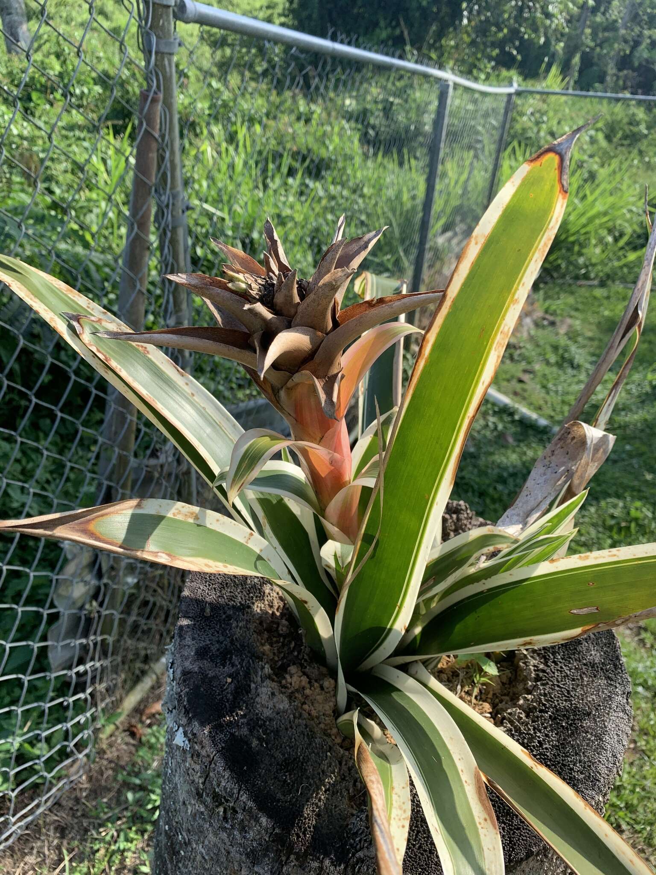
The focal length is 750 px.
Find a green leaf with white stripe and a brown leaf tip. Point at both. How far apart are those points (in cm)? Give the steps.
Green leaf with white stripe: at (449, 403), depth ≈ 51.1 cm
Brown leaf tip: at (566, 150), depth ≈ 50.2 cm
Difference in the image plane ≈ 18.5 cm
Depth difference = 51.1 − 50.2 = 0.9 cm
Total distance = √(difference in the image plane² + depth difference²) = √(18.5² + 0.9²) = 18.5 cm
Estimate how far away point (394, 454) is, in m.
0.532
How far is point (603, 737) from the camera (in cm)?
61.2
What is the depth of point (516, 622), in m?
0.584
